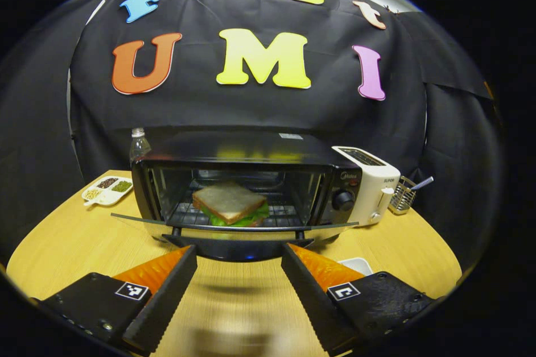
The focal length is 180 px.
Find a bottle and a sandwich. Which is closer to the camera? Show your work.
Bottle: at (139, 144), depth ≈ 36.5 cm
Sandwich: at (233, 206), depth ≈ 30.1 cm
Compare the depths: 30.1 < 36.5
Closer to the camera: sandwich
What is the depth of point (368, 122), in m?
0.600
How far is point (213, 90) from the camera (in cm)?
56.2
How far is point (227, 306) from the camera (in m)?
0.193
